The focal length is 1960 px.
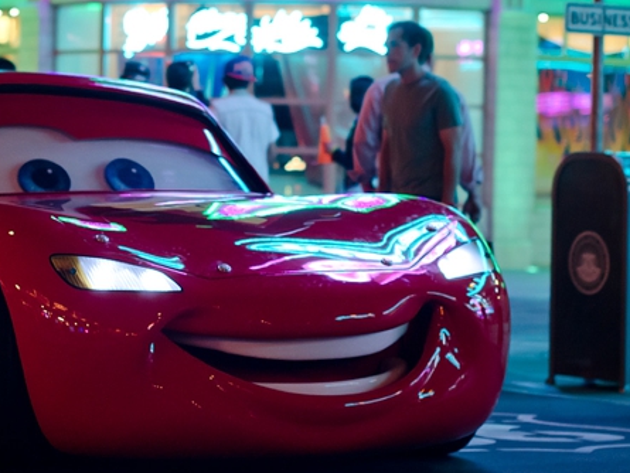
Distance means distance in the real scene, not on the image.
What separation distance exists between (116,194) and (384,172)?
3.50 meters

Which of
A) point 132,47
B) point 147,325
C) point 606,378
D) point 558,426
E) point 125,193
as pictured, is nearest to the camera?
point 147,325

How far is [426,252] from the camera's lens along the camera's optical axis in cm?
626

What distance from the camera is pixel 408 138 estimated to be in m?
9.82

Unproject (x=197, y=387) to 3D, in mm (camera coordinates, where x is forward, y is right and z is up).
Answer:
(5788, -348, -447)

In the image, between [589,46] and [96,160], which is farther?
[589,46]

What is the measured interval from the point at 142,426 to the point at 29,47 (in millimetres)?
19373

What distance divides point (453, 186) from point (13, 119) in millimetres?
3241

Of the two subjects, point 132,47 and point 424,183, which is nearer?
point 424,183

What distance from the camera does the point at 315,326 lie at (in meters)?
5.89

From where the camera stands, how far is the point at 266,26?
23.4m

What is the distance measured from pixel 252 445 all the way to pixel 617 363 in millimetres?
4215

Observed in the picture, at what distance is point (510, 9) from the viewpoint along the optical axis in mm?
23842

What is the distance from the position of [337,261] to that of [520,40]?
1843 cm

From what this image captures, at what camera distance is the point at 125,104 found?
286 inches

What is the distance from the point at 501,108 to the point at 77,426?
18655mm

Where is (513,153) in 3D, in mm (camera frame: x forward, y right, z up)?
(24211, 2435, 1019)

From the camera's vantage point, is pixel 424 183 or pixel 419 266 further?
pixel 424 183

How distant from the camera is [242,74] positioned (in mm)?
12271

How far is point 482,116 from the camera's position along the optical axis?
24206 mm

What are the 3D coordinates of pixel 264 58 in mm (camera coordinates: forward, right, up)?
(23383, -609, 2125)

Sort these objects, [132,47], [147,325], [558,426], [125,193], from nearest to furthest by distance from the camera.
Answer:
[147,325] < [125,193] < [558,426] < [132,47]

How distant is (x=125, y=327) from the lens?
5.68 metres
